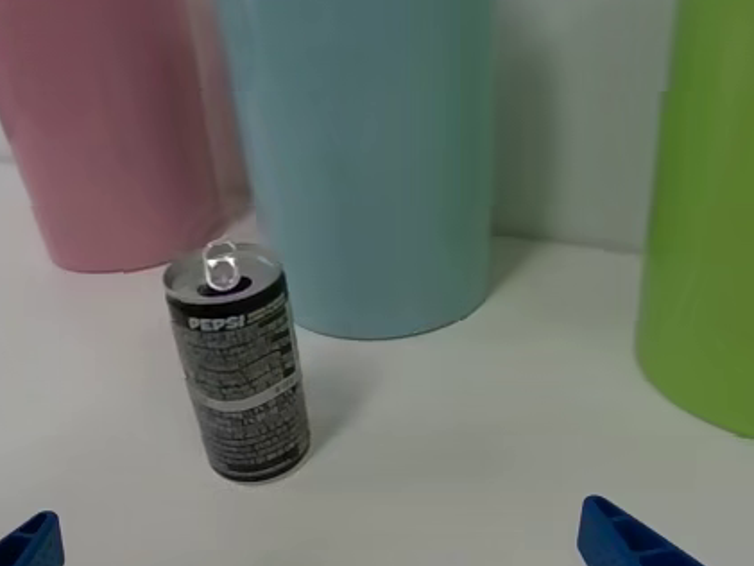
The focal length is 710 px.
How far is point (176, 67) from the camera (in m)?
0.51
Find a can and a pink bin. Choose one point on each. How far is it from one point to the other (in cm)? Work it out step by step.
Can: pixel (240, 364), depth ≈ 29.9 cm
Pink bin: pixel (92, 108), depth ≈ 48.2 cm
Difference in the image plane ≈ 20.6 cm
Depth difference = 48.2 − 29.9 = 18.3 cm
Total distance = √(difference in the image plane² + depth difference²) = √(20.6² + 18.3²) = 27.6 cm
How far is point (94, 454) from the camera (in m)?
0.37
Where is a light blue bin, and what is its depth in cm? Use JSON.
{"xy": [362, 124], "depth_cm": 36.0}
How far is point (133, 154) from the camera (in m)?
0.51
